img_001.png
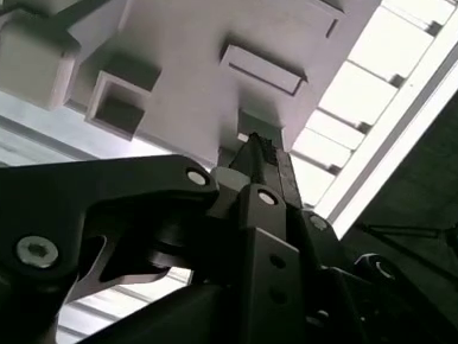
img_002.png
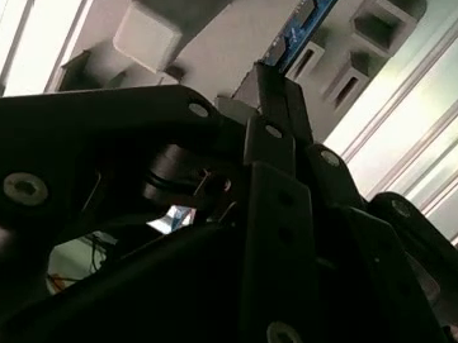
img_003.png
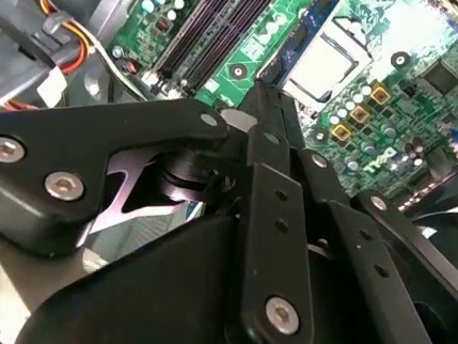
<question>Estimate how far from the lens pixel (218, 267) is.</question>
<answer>Approximately 7.9 cm.</answer>
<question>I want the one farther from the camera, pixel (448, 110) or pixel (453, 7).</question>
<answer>Pixel (448, 110).</answer>
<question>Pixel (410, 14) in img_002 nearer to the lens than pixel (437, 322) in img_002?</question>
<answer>No.</answer>
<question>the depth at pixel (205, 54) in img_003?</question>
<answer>Approximately 27.6 cm.</answer>
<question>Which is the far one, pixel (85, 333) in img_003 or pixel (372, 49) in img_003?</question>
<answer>Pixel (372, 49) in img_003.</answer>
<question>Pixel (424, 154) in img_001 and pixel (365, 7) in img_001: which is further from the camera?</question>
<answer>Pixel (424, 154) in img_001.</answer>
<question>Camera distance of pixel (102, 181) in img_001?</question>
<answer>Approximately 9.9 cm.</answer>
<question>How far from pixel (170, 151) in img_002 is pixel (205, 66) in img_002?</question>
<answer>Approximately 28.4 cm.</answer>
